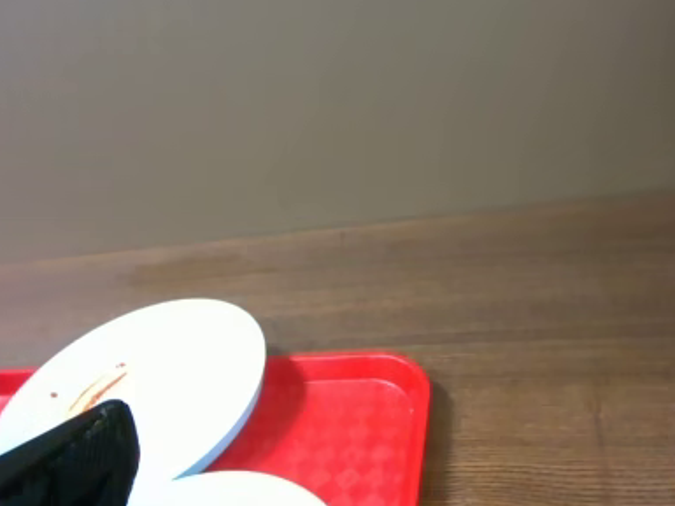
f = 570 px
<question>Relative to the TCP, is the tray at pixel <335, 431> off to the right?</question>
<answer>no</answer>
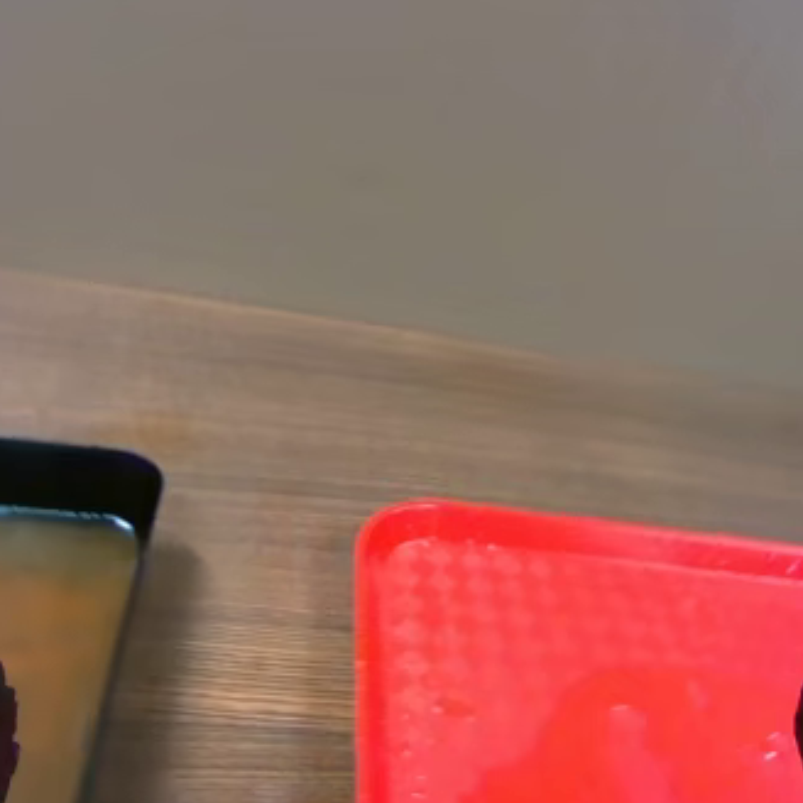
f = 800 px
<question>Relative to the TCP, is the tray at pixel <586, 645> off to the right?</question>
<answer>yes</answer>
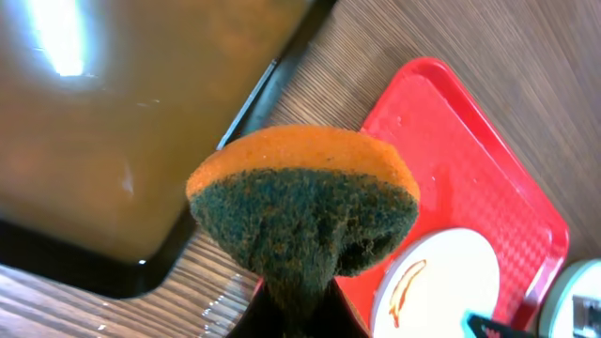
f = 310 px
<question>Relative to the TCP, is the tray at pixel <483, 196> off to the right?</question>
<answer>yes</answer>
